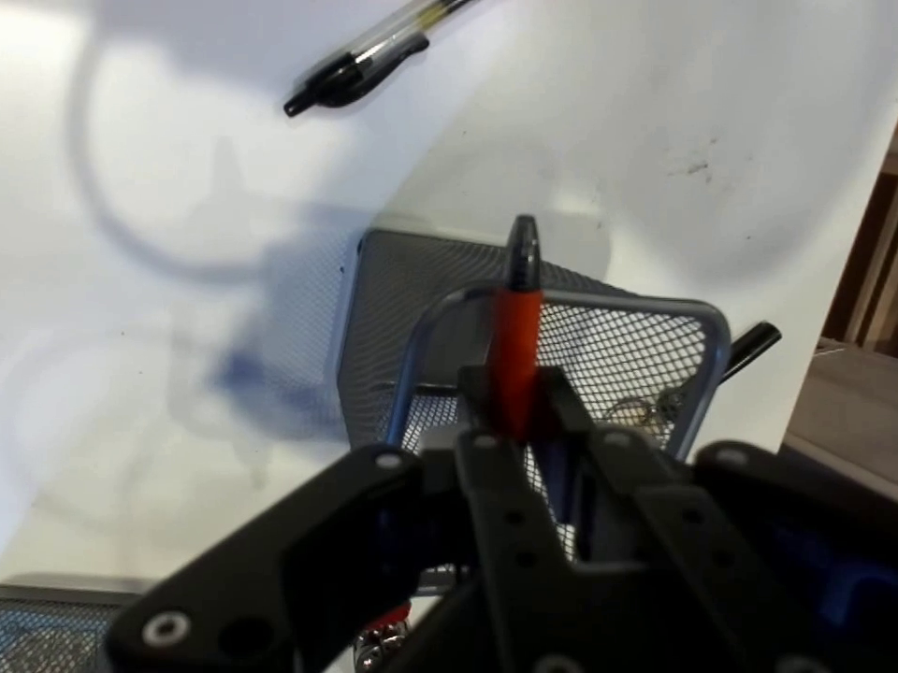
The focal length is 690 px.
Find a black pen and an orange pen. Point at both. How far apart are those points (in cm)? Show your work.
Black pen: at (351, 73), depth ≈ 23.4 cm
Orange pen: at (521, 295), depth ≈ 14.9 cm
Offset across the image ≈ 9.1 cm
Depth offset = 23.4 − 14.9 = 8.5 cm
Distance = √(offset across the image² + depth offset²) = √(9.1² + 8.5²) = 12.5 cm
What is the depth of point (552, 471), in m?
0.147
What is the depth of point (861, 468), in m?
0.892
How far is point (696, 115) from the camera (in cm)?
28.1
